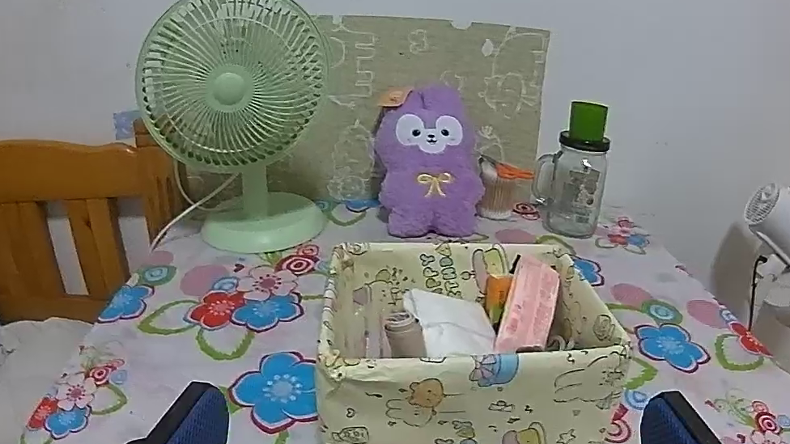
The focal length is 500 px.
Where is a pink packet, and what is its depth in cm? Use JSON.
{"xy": [532, 302], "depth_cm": 38.3}
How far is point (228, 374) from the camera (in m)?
0.39
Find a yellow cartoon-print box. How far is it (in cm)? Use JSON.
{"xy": [460, 408], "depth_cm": 29.0}
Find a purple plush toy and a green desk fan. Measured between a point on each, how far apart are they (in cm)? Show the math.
Purple plush toy: pixel (433, 188), depth ~ 64.3 cm
Green desk fan: pixel (231, 75), depth ~ 45.9 cm
Difference in the image plane ~ 23.0 cm
Depth difference = 64.3 - 45.9 = 18.4 cm
Distance = sqrt(difference in the image plane**2 + depth difference**2) = sqrt(23.0**2 + 18.4**2) = 29.5 cm
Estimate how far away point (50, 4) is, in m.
0.56
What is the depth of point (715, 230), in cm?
89.7
